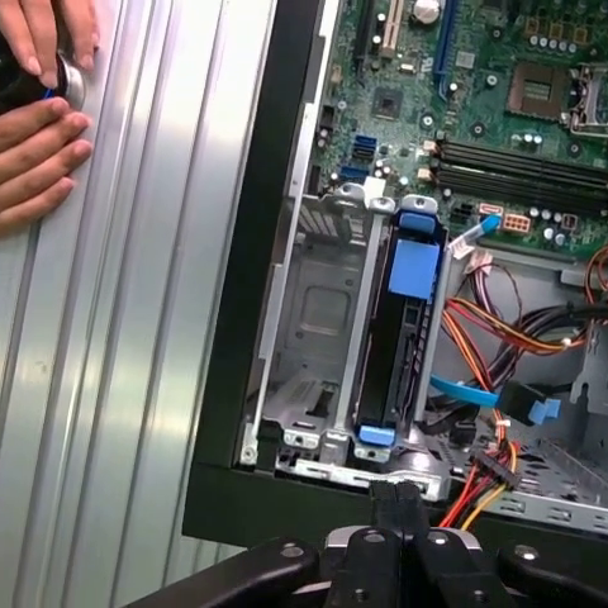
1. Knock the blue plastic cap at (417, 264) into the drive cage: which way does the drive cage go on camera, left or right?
left
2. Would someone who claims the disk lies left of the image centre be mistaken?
yes
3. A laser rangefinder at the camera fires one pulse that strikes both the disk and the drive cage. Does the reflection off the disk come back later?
no
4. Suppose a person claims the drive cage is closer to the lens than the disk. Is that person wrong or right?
wrong
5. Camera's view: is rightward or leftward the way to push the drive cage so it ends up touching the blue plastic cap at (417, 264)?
rightward
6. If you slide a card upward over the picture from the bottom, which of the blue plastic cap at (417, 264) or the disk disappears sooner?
the disk
